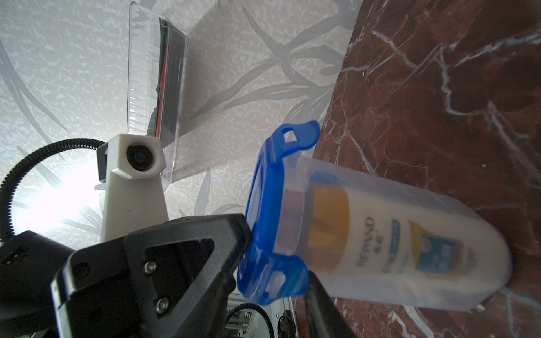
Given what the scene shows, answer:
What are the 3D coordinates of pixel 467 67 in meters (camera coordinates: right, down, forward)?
(0.162, -0.076, 0.150)

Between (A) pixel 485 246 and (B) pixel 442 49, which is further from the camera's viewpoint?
(B) pixel 442 49

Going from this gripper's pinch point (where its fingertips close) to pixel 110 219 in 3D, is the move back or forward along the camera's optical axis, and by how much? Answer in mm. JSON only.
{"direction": "forward", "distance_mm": 42}

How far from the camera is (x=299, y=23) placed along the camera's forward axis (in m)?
0.411

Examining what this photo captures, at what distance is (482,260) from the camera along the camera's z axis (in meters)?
0.108

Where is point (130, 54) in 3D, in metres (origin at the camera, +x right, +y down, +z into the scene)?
(-0.218, -0.176, 0.310)

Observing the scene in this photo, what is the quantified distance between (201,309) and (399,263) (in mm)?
97

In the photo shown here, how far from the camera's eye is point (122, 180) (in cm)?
14.4

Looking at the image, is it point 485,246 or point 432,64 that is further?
point 432,64

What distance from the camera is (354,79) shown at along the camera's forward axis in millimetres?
320

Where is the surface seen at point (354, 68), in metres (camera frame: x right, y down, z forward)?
(0.156, -0.164, 0.330)

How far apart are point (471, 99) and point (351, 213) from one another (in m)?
0.142

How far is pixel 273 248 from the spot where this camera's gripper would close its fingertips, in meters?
0.021

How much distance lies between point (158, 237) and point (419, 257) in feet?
0.476

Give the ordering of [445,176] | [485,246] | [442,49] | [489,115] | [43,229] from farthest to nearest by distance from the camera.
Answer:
[43,229] > [442,49] > [445,176] > [489,115] > [485,246]

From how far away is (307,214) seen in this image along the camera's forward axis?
0.089 meters

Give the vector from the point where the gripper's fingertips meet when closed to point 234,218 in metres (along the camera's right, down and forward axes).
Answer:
(-0.016, -0.027, 0.002)

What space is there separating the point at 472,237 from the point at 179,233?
0.168m

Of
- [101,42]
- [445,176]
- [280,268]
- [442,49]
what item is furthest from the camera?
[101,42]

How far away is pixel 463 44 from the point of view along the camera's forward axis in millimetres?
158

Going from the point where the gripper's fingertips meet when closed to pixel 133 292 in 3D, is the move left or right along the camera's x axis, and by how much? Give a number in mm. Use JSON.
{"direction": "left", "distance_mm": 81}

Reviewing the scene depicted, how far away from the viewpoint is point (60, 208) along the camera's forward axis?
540mm

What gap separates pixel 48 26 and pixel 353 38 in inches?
24.31

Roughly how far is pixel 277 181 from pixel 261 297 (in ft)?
0.171

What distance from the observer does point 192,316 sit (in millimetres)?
68

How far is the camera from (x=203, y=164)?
51.6 cm

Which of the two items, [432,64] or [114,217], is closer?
[114,217]
